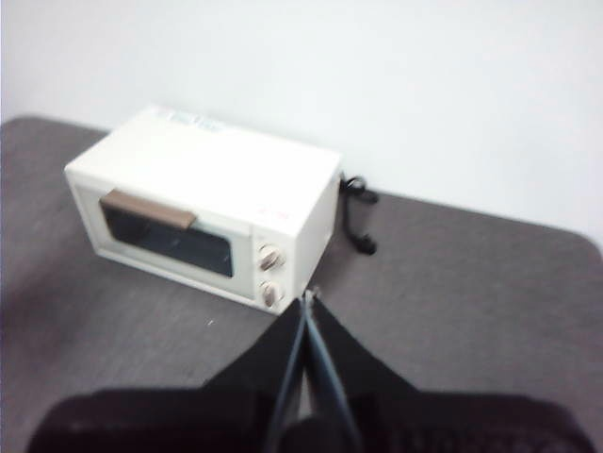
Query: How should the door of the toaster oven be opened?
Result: Pull its brown handle gently outward and down.
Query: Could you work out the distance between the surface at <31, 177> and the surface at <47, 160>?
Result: About 2.6 inches.
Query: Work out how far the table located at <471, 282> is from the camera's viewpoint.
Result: 30.8 inches from the camera.
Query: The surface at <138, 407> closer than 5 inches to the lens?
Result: yes
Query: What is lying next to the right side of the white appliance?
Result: A bundled black cord is lying next to it.
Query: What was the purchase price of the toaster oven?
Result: The photo cannot show that.
